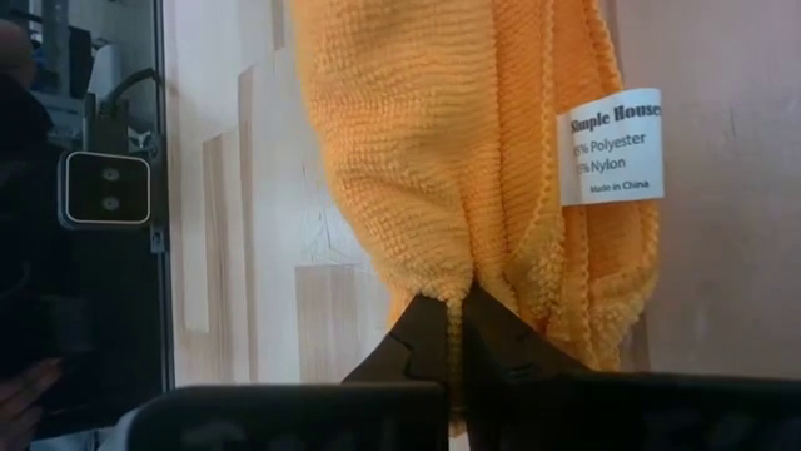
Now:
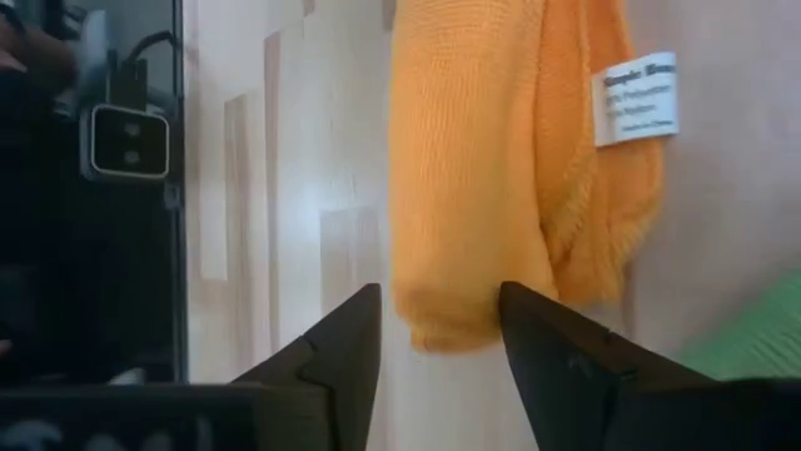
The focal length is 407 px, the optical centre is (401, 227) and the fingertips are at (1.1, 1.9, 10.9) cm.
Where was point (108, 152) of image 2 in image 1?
[84, 200]
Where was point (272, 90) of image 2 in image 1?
[246, 132]
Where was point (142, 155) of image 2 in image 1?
[121, 201]
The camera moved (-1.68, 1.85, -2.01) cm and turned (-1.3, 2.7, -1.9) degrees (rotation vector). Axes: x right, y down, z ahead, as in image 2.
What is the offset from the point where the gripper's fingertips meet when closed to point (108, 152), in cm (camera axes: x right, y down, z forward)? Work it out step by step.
Match in image 1: (84, 200)
Lens distortion: small
Without the rotation = (84, 200) rotated by (1.3, -2.7, 1.9) degrees = (53, 178)
Shift in x = 53 - 108 = -55 px
Pixels from centre = 53 - 401 = -348 px
Depth = (focal length * move right - pixels from centre * move ahead) / shift = (407 * (-1.68) - (-348) * (-2.01)) / (-55) = (-683.76 - 699.48) / (-55) = -1383.24 / (-55) = 25.1 cm
Right of the camera: about -18.3 cm
Down from the camera: about -4.7 cm
Offset = (right, down, depth) - fingertips = (-18.3, -4.7, 25.1) - (1.1, 1.9, 10.9) = (-19.4, -6.6, 14.2) cm
Would the fingertips close on that exact spot? no
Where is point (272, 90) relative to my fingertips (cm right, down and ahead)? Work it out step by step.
Match in image 1: (246, 132)
Lens distortion: small
Without the rotation = (246, 132) rotated by (1.3, -2.7, 1.9) degrees = (226, 115)
Shift in x = 226 - 272 = -46 px
Pixels from centre = 226 - 401 = -175 px
Depth = (focal length * move right - pixels from centre * move ahead) / shift = (407 * (-1.68) - (-175) * (-2.01)) / (-46) = (-683.76 - 351.75) / (-46) = -1035.51 / (-46) = 22.5 cm
Right of the camera = (x - centre x) * depth / focal length = (272 - 401) * 22.5 / 407 = -7.1 cm
Down from the camera = (y - centre y) * depth / focal length = (90 - 227) * 22.5 / 407 = -7.6 cm
Offset = (right, down, depth) - fingertips = (-7.1, -7.6, 22.5) - (1.1, 1.9, 10.9) = (-8.2, -9.5, 11.6) cm
Would the fingertips close on that exact spot? no
